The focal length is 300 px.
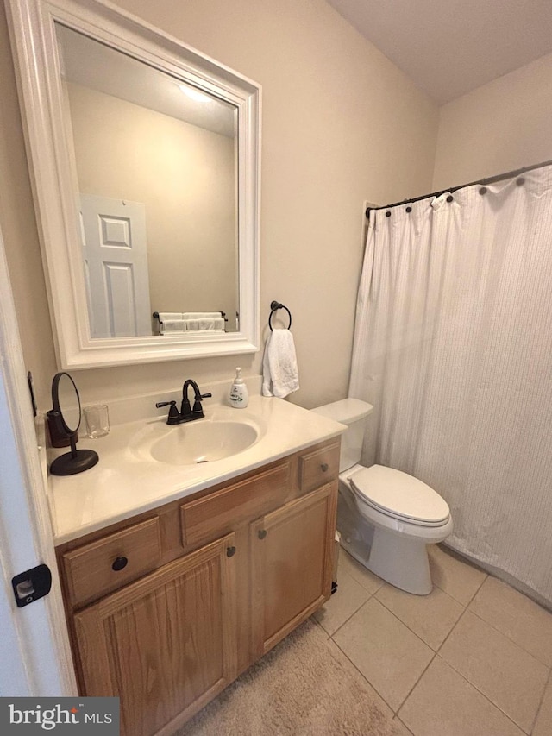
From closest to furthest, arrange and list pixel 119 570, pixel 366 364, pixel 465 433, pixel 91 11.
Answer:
pixel 119 570
pixel 91 11
pixel 465 433
pixel 366 364

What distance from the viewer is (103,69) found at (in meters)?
0.91

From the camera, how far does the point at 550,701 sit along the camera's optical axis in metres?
1.03

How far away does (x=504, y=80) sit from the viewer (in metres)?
1.62

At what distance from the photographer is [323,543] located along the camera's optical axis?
1.17m

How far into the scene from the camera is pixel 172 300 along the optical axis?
1148 millimetres

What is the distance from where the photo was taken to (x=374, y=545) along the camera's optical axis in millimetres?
1509

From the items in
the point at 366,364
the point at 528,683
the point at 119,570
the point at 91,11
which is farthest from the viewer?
the point at 366,364

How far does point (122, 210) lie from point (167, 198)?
0.17 metres

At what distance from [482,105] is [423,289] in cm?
116

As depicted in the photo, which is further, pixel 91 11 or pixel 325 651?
pixel 325 651

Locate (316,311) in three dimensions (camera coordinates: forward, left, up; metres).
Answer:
(1.61, -0.22, 0.30)

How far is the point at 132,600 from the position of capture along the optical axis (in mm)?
720

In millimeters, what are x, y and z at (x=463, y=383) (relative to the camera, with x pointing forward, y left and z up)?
(1519, -958, -79)

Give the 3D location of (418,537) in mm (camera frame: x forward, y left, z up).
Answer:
(1276, -613, -726)

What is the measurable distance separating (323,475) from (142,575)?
630 mm

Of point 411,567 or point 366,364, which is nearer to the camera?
point 411,567

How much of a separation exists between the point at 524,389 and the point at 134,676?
1.75 meters

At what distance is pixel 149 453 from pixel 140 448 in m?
0.04

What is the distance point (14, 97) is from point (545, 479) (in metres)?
2.30

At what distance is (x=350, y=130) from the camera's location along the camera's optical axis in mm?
1497

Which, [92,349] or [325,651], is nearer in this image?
[92,349]

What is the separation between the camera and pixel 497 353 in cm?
141
